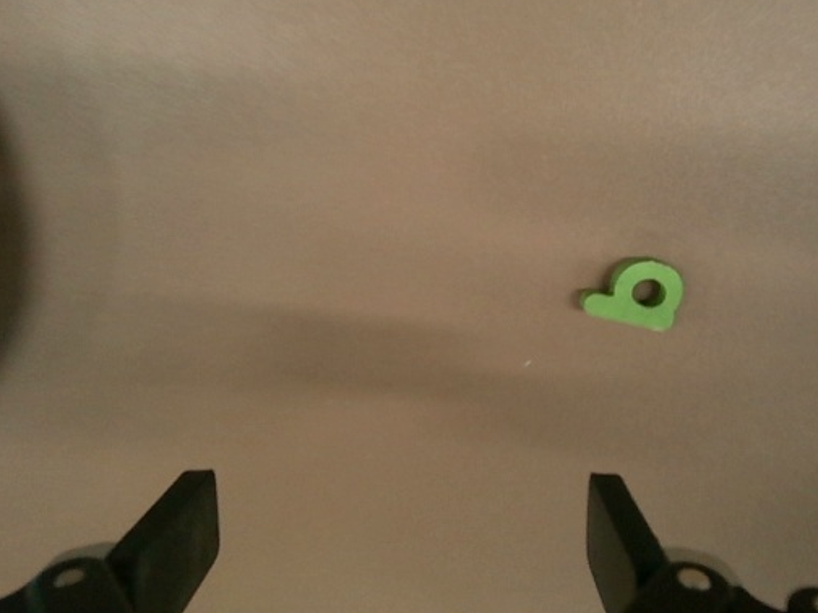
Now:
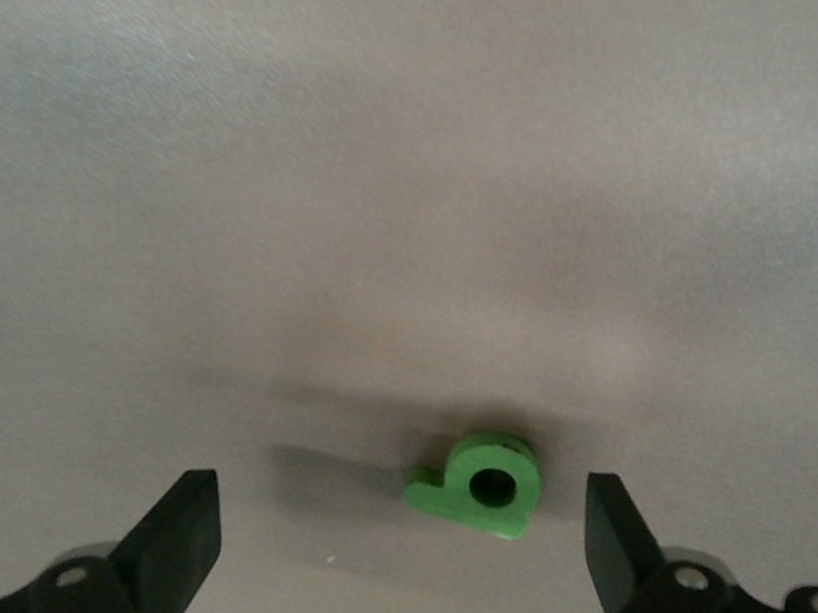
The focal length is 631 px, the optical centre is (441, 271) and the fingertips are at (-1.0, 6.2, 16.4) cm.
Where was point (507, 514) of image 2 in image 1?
[659, 312]
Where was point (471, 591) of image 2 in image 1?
[632, 375]
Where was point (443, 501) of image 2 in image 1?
[612, 306]
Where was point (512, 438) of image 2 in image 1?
[658, 258]
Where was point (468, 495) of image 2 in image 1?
[630, 300]
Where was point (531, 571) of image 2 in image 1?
[675, 356]
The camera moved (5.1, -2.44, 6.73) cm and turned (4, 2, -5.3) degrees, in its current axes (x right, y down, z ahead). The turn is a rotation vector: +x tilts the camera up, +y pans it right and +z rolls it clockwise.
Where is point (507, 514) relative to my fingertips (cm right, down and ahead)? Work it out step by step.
Same point in image 1: (659, 312)
Lens distortion: small
With the camera's turn undone = (659, 312) rotated by (-4, -2, 5.3) degrees = (630, 375)
Disparity in y = 375 − 514 = -139 px
Pixels from centre = 375 − 271 = 104 px
Depth = (focal length × move down − pixels from centre × move ahead) ÷ disparity = (631 × (-2.44) − 104 × 6.73) ÷ (-139) = (-1539.64 − 699.92) ÷ (-139) = -2239.56 ÷ (-139) = 16.1 cm
Right of the camera = (x − centre x) × depth ÷ focal length = (507 − 441) × 16.1 ÷ 631 = 1.7 cm
Down from the camera = (y − centre y) × depth ÷ focal length = (514 − 271) × 16.1 ÷ 631 = 6.2 cm
Offset = (right, down, depth) − fingertips = (1.7, 6.2, 16.1) − (-1.0, 6.2, 16.4) = (2.7, 0.0, -0.3) cm
Between the fingers? maybe
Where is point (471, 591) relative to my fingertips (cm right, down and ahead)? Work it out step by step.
Same point in image 1: (632, 375)
Lens distortion: small
With the camera's turn undone = (632, 375) rotated by (-4, -2, 5.3) degrees = (598, 436)
Disparity in y = 436 − 591 = -155 px
Pixels from centre = 436 − 271 = 165 px
Depth = (focal length × move down − pixels from centre × move ahead) ÷ disparity = (631 × (-2.44) − 165 × 6.73) ÷ (-155) = (-1539.64 − 1110.45) ÷ (-155) = -2650.09 ÷ (-155) = 17.1 cm
Right of the camera = (x − centre x) × depth ÷ focal length = (471 − 441) × 17.1 ÷ 631 = 0.8 cm
Down from the camera = (y − centre y) × depth ÷ focal length = (591 − 271) × 17.1 ÷ 631 = 8.7 cm
Offset = (right, down, depth) − fingertips = (0.8, 8.7, 17.1) − (-1.0, 6.2, 16.4) = (1.8, 2.5, 0.7) cm
Between the fingers? no
